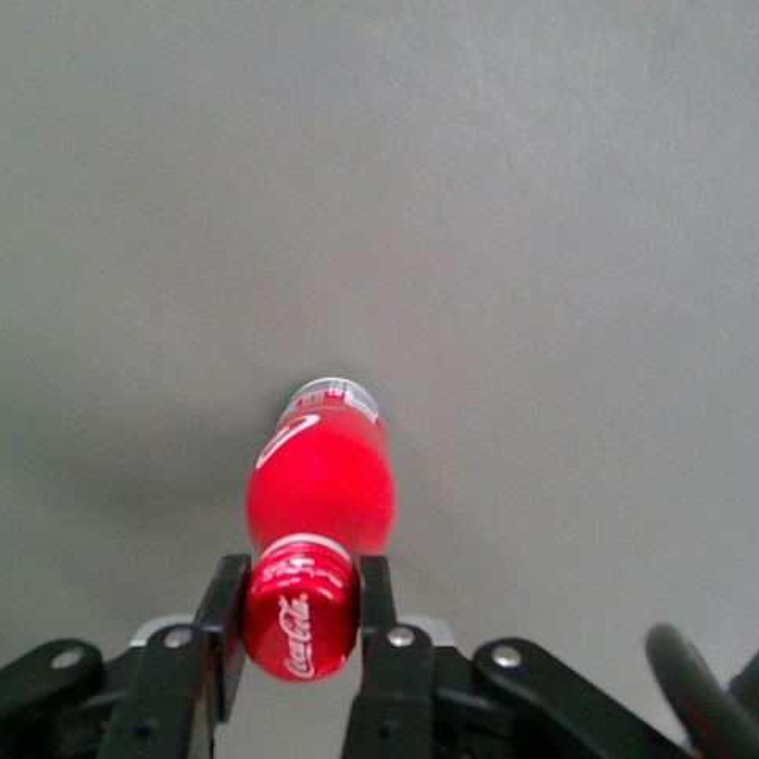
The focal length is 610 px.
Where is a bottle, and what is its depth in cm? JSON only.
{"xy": [321, 486], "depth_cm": 18.0}
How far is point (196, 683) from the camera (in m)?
0.103
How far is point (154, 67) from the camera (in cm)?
29.6
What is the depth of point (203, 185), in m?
0.309
